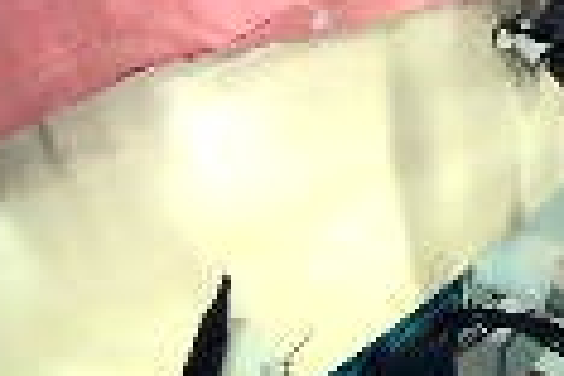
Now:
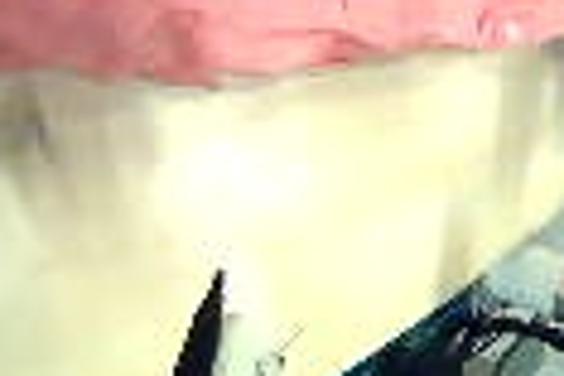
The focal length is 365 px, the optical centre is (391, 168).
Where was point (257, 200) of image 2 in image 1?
[173, 212]
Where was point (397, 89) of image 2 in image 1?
[336, 73]
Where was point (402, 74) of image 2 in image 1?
[341, 55]
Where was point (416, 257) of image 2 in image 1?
[381, 258]
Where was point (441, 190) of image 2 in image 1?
[404, 182]
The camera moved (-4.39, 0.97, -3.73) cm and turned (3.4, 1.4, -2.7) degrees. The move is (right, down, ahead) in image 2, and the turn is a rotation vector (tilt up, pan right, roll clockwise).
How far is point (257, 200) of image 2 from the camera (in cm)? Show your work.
Match in image 1: (173, 212)
Lens distortion: too large to triangulate
Estimated depth ~ 21.3 cm
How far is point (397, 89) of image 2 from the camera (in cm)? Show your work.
Match in image 1: (336, 73)
Lens distortion: small
With the camera's turn undone = (336, 73) rotated by (-3.4, -1.4, 2.7) degrees = (332, 93)
Disparity in x = 332 - 397 = -65 px
Pixels from centre = 332 - 391 = -59 px
Depth = (focal length * move right - pixels from centre * move ahead) / disparity = (365 * (-4.39) - (-59) * (-3.73)) / (-65) = (-1602.35 - 220.07) / (-65) = -1822.42 / (-65) = 28.0 cm
